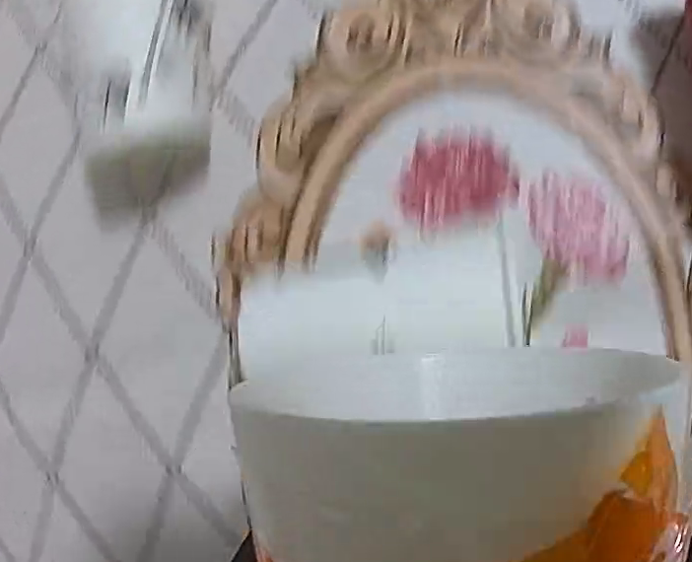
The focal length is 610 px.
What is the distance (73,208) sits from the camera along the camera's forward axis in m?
0.260

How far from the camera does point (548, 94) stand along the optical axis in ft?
0.775

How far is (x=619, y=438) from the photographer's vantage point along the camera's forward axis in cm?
6.1

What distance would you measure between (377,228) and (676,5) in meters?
0.177

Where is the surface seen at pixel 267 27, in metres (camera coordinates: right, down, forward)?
(-0.039, -0.115, 0.257)

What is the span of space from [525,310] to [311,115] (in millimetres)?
119

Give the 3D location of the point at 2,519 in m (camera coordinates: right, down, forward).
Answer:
(-0.178, 0.108, 0.251)

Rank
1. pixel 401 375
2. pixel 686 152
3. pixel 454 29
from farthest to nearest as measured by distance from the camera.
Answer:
pixel 454 29 > pixel 686 152 > pixel 401 375

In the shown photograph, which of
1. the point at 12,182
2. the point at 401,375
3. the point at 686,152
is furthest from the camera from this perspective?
the point at 12,182

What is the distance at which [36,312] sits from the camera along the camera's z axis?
0.258 metres

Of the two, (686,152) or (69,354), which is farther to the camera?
(69,354)

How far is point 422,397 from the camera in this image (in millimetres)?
129

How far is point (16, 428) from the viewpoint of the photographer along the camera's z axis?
0.254 metres

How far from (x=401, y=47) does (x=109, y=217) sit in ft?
0.478

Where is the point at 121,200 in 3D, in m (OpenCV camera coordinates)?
(-0.101, -0.037, 0.257)

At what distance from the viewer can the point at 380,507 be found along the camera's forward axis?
0.207 ft

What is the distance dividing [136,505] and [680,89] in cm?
30.0

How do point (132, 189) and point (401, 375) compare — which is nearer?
point (401, 375)

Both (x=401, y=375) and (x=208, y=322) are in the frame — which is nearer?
(x=401, y=375)

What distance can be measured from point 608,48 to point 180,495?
266 mm

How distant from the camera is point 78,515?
245 mm

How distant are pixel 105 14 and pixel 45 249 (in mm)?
112

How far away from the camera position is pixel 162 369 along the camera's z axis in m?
0.245
